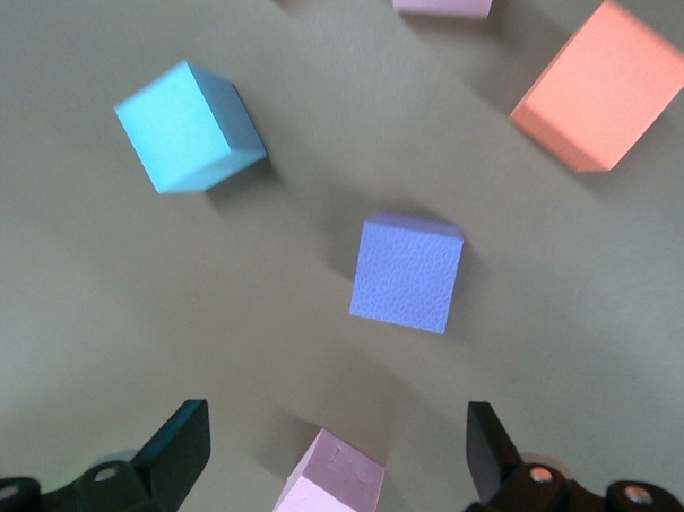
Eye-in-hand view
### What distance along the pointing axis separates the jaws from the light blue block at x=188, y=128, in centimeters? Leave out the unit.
12.2

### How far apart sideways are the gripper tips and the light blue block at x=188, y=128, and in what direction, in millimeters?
left by 101

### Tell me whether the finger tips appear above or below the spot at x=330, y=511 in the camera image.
above

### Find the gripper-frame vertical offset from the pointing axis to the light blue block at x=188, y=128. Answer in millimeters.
up by 135

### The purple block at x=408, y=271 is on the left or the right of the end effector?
right

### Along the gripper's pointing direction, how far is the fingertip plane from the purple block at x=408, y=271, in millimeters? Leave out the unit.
107

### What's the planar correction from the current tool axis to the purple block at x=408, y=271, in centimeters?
right by 3.6, up by 4.6

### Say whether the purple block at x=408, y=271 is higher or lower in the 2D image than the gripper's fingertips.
higher

